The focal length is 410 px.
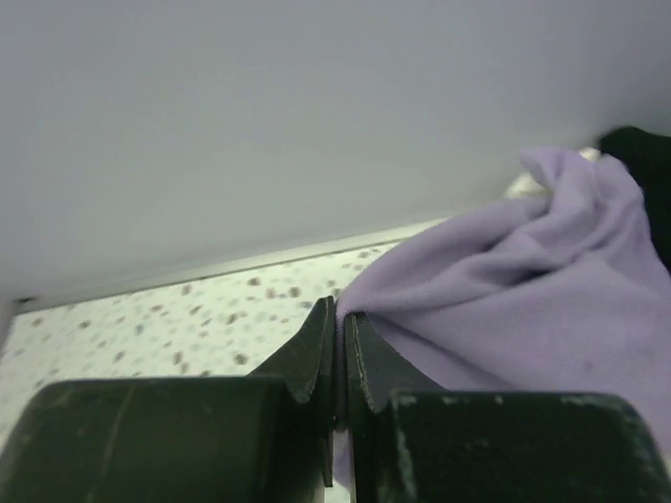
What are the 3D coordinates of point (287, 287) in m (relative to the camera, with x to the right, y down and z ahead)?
(-0.090, 0.048, 0.666)

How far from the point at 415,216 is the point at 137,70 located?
413mm

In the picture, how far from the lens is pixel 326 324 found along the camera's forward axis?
4.45 inches

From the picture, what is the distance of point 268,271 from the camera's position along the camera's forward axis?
0.688 meters

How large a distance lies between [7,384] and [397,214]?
745 millimetres

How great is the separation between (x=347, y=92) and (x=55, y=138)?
0.340m

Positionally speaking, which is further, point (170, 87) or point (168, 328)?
point (168, 328)

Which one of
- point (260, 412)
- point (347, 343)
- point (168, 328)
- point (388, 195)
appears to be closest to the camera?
point (260, 412)

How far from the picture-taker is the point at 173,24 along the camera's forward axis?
365mm

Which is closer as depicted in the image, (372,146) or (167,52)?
(167,52)

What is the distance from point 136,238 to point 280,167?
0.950 feet

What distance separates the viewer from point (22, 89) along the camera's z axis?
412 mm

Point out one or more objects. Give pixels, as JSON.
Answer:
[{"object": "lilac t-shirt", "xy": [524, 293]}]

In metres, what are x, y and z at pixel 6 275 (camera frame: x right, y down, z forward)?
(-0.607, 0.031, 0.733)

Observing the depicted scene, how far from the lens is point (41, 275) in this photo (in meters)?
0.738

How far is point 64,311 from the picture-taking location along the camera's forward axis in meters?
0.769

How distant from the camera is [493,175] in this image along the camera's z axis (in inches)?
22.50

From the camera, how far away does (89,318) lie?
74.5cm
